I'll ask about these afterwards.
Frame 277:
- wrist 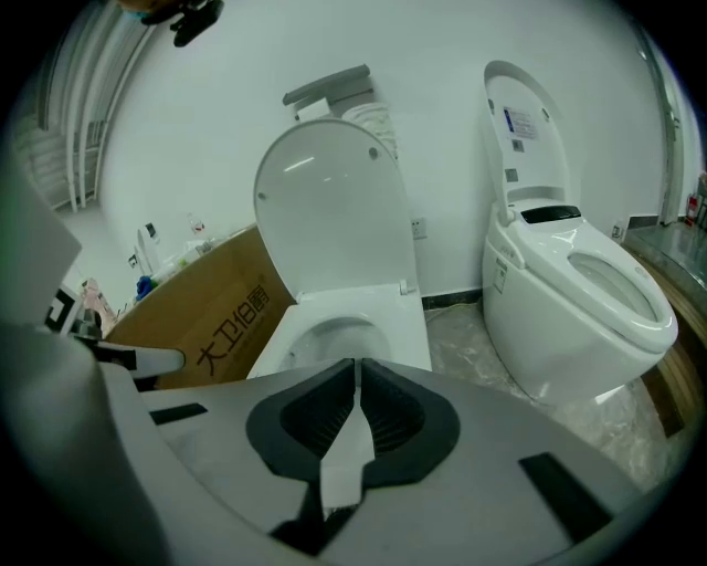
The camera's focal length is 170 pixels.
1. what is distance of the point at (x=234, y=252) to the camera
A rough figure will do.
486 mm.
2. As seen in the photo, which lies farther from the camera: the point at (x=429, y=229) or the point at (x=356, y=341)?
The point at (x=429, y=229).
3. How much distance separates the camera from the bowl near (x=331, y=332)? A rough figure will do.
473 mm.
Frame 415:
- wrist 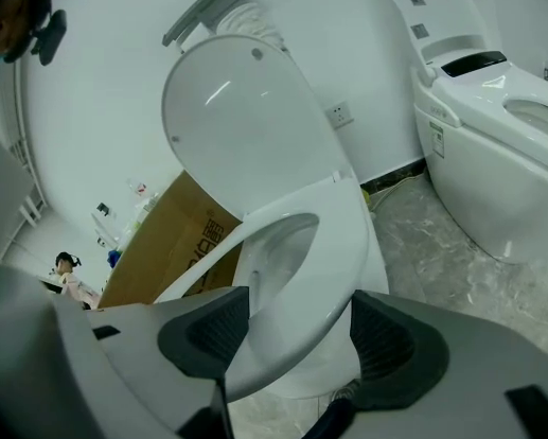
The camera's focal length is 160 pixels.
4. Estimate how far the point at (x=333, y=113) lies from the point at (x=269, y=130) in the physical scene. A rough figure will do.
373 mm.
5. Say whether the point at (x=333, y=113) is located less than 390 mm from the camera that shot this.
No.
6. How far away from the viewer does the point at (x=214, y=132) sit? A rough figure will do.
321 mm.
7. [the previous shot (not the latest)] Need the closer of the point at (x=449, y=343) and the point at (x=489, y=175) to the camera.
The point at (x=489, y=175).
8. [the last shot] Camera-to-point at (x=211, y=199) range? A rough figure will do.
671 mm.
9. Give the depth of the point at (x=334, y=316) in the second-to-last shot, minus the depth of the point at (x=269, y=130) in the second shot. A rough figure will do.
95 mm.
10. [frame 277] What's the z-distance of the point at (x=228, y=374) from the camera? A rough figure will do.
379 mm.
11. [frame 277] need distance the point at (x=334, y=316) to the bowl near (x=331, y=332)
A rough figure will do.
106 mm.
